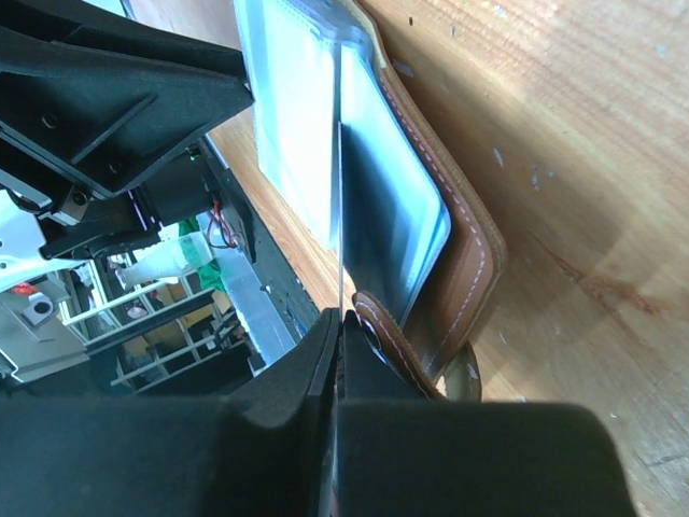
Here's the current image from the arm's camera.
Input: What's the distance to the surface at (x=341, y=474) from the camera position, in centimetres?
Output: 3.0 centimetres
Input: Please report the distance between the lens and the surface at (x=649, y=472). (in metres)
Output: 0.099 metres
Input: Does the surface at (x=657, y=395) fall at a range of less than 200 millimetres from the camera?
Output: yes
